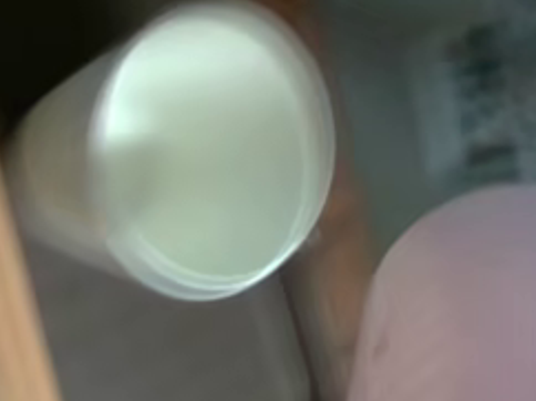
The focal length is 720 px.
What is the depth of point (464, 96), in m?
0.296
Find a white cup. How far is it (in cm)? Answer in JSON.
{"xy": [173, 149], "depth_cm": 25.2}
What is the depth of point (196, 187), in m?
0.241
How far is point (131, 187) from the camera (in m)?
0.267
